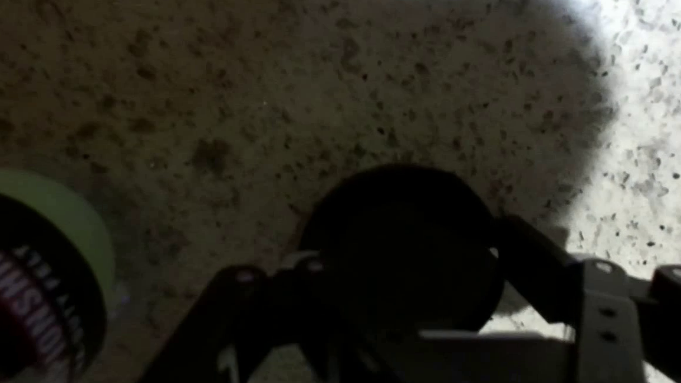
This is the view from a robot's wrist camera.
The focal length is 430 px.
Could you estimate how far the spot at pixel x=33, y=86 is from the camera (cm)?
15cm
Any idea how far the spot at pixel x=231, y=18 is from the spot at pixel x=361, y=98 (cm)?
5cm
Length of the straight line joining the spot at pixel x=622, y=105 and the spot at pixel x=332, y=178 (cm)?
10cm
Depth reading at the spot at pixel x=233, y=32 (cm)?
14cm
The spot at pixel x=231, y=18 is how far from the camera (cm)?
14cm
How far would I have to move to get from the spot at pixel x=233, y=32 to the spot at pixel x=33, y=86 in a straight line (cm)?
8cm
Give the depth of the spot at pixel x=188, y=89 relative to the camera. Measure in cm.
15cm
